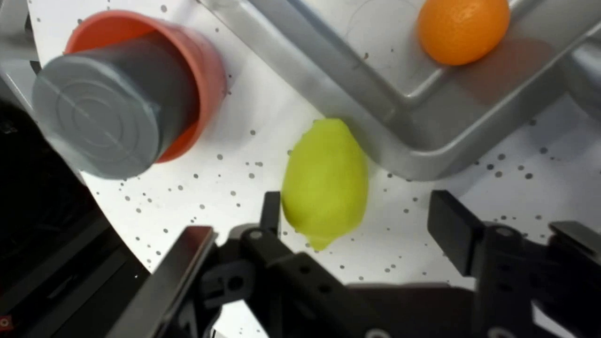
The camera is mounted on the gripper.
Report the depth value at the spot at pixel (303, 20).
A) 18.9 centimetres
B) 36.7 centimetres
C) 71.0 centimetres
A
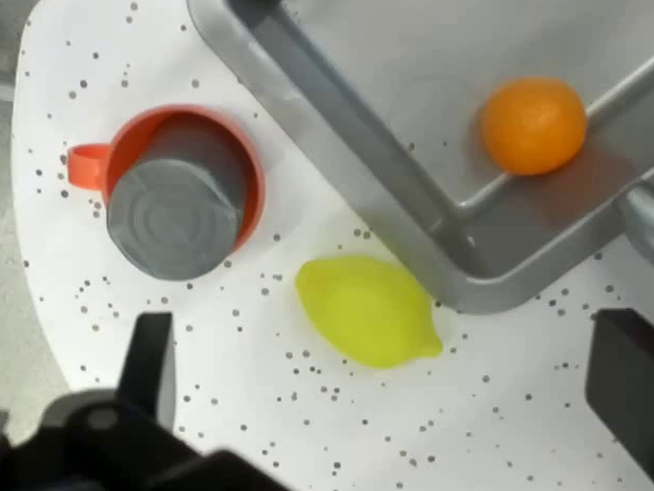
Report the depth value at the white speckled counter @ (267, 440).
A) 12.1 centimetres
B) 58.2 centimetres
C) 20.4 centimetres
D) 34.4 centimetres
D
